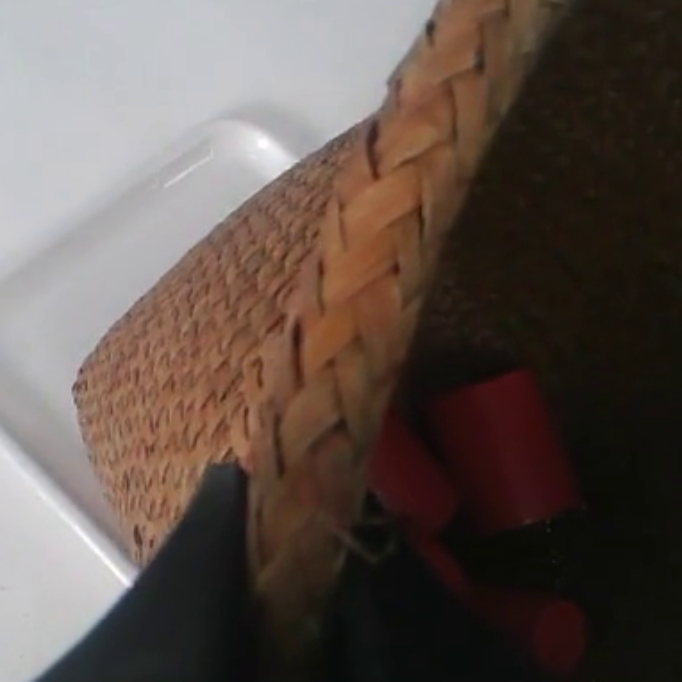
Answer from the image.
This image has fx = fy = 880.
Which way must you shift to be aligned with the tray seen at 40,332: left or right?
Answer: I'm going with left.
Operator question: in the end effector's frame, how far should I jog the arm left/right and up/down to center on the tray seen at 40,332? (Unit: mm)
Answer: It's 93 mm left and 69 mm down.
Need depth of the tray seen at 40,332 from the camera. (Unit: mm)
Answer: It's roughly 363 mm from the lens.
